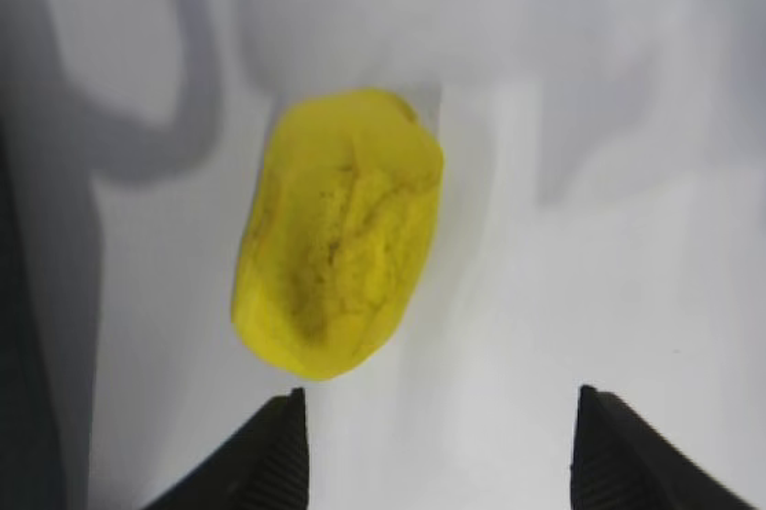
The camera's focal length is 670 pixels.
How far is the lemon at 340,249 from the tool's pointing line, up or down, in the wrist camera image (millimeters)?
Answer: 26 up
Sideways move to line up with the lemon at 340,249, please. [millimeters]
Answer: 19 to the left
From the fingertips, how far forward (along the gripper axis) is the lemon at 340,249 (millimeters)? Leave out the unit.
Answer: 28
